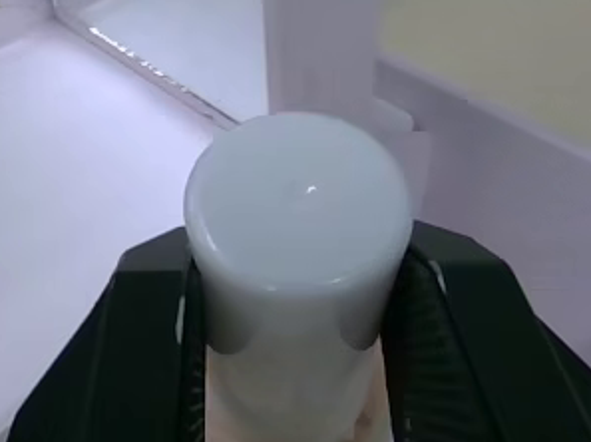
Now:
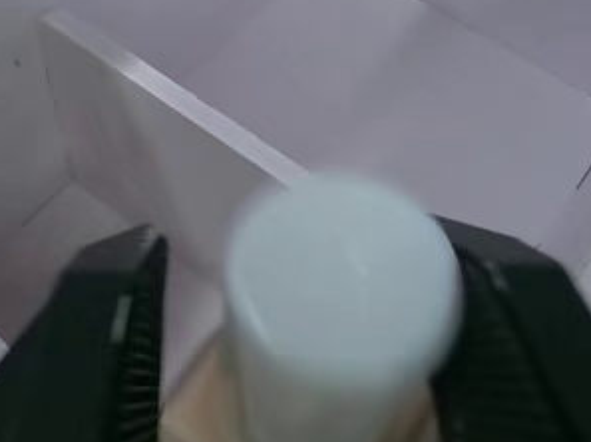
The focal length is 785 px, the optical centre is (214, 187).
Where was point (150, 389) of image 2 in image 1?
on the gripper
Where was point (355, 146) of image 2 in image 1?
out of view
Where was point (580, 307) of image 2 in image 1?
on the gripper
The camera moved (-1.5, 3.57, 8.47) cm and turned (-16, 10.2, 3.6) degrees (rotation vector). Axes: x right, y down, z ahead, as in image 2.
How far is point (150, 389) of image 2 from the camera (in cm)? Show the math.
Same point in image 1: it moves with the camera, so can't triangulate
Depth by eye: about 7.8 cm
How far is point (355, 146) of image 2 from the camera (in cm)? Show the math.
Same point in image 1: out of view, so can't triangulate
Depth by eye: about 22.0 cm
